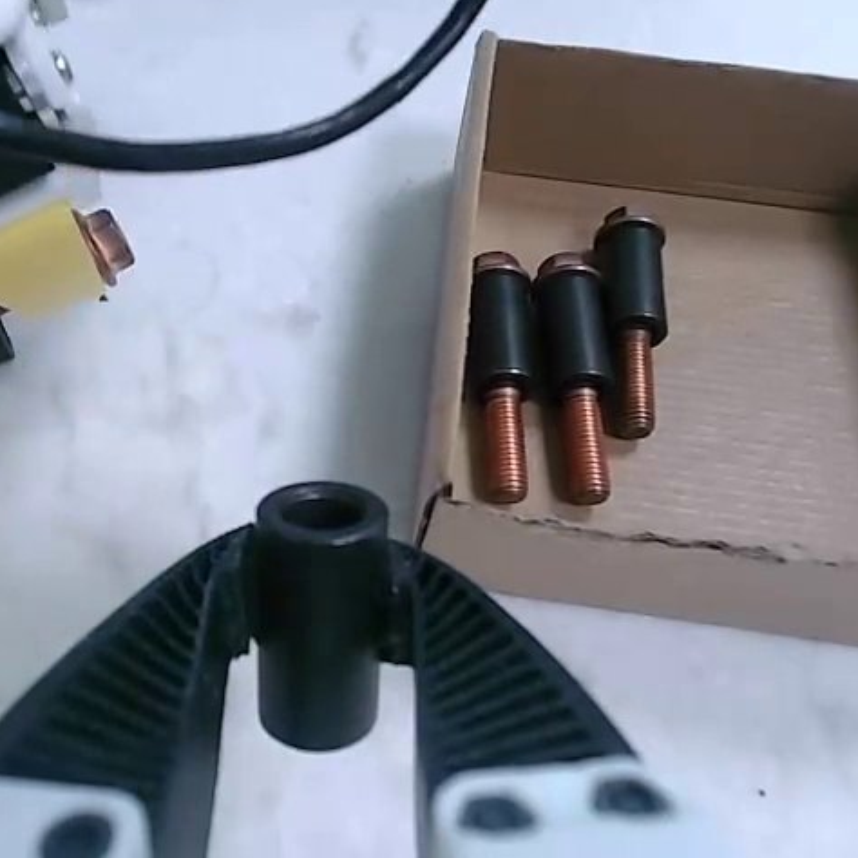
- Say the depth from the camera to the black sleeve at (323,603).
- It's roughly 11.7 centimetres from the lens.
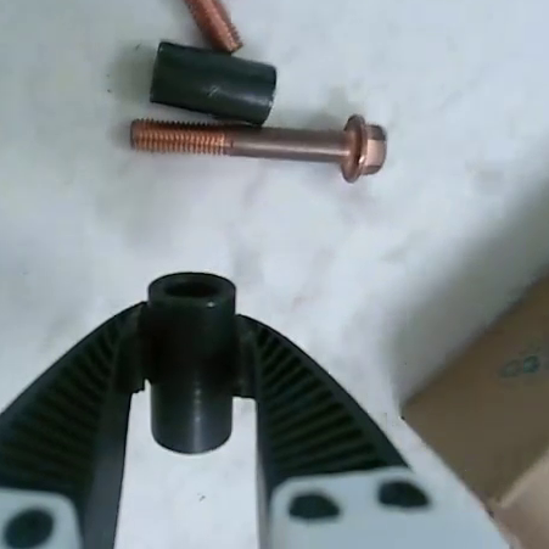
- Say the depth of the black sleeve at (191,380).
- It's roughly 11.9 centimetres from the lens.
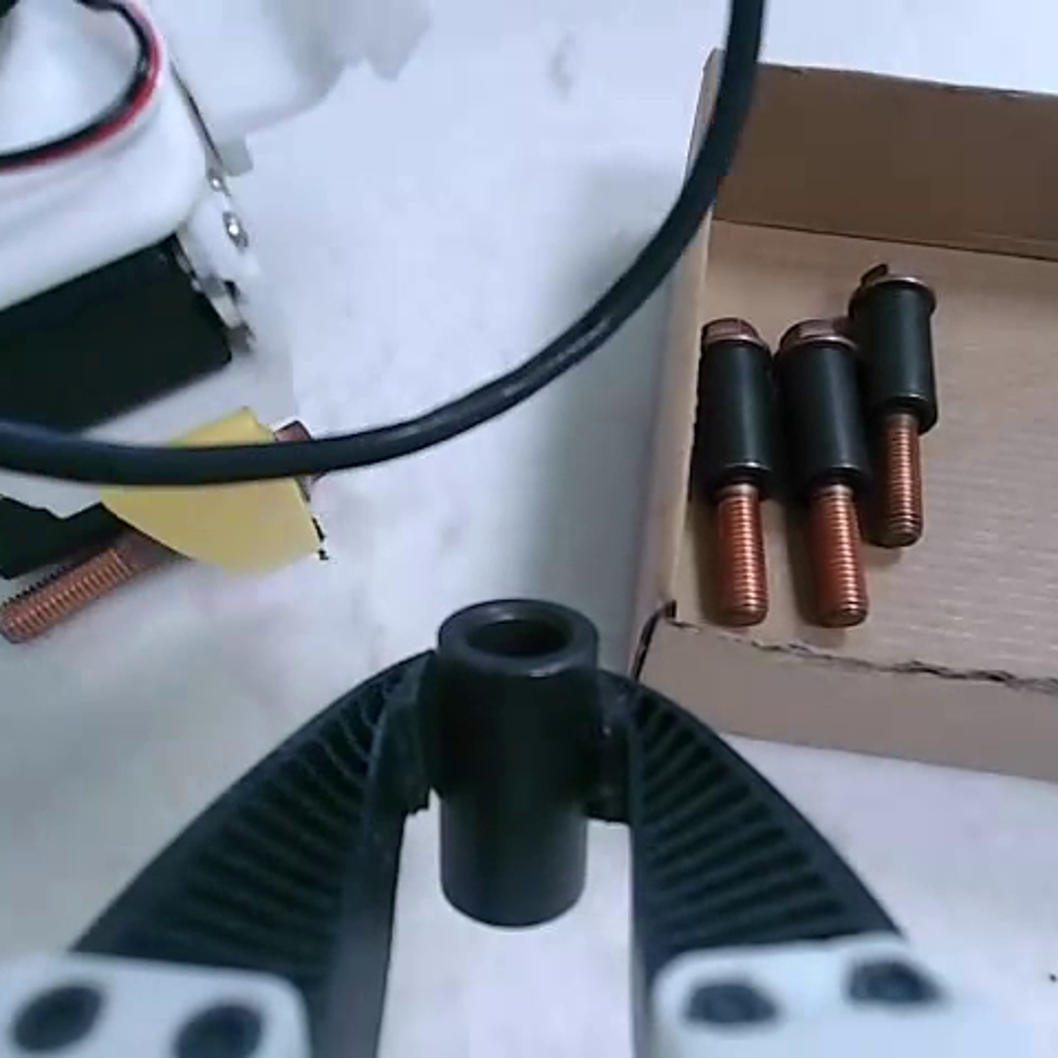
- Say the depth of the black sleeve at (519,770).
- It's roughly 11.9 centimetres from the lens.
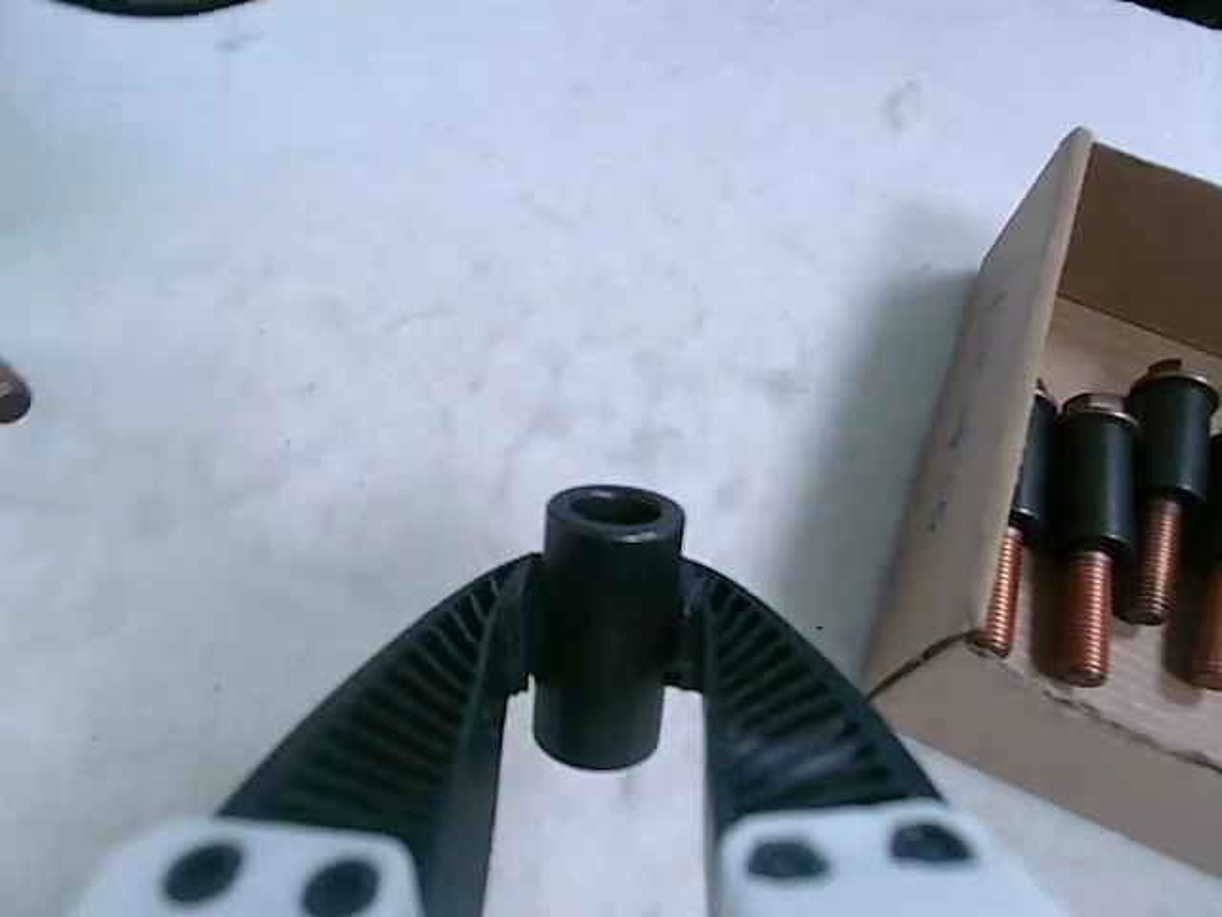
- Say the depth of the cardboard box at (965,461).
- It's roughly 18.6 centimetres from the lens.
